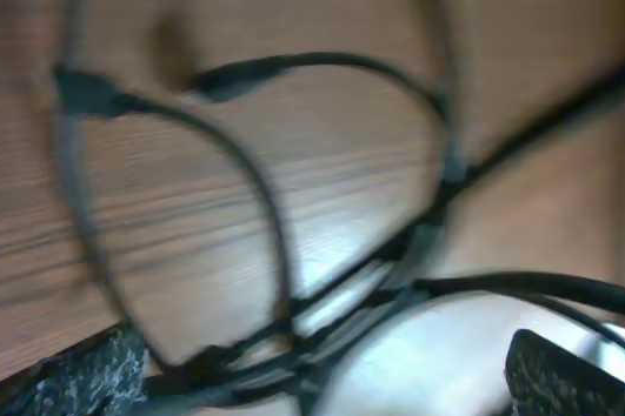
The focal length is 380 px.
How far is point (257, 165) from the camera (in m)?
0.22
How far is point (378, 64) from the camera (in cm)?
26.5
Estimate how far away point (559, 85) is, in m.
0.45
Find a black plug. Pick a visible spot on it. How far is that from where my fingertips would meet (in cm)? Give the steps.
Where the fingertips would meet: pixel (328, 347), depth ~ 9.5 cm
Black plug: pixel (231, 80), depth ~ 20.2 cm
Ahead = object depth - fingertip depth = 20.2 - 9.5 = 10.7 cm
Right of the fingertips ~ -5.3 cm
Down from the fingertips ~ -10.4 cm
Distance = sqrt(ahead**2 + right**2 + down**2) = sqrt(10.7**2 + (-5.3)**2 + (-10.4)**2) = 15.8 cm
